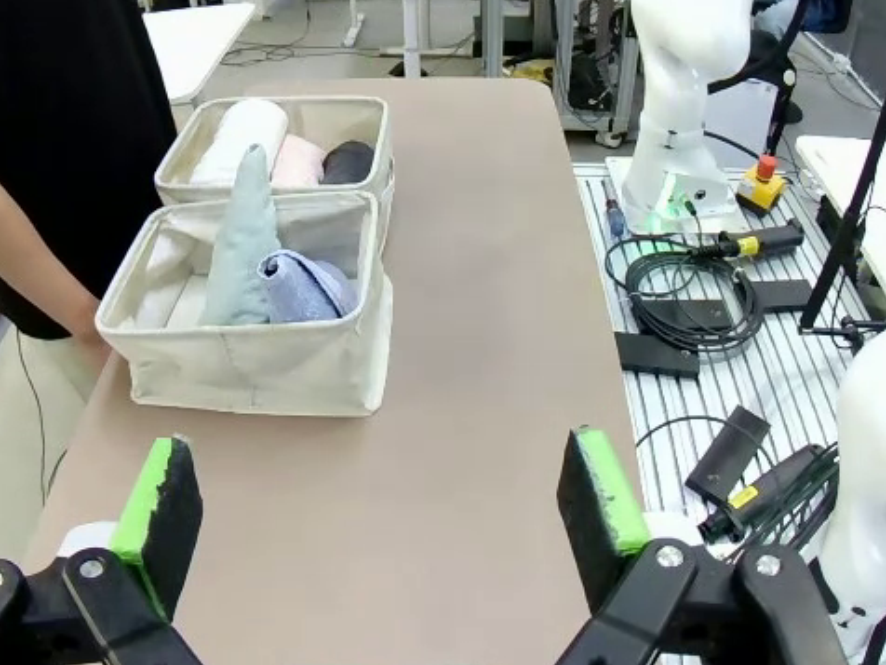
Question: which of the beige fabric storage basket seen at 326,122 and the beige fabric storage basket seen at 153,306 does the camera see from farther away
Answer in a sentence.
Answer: The beige fabric storage basket seen at 326,122 is further away.

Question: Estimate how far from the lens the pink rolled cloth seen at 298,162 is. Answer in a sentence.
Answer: It's roughly 0.910 meters from the lens.

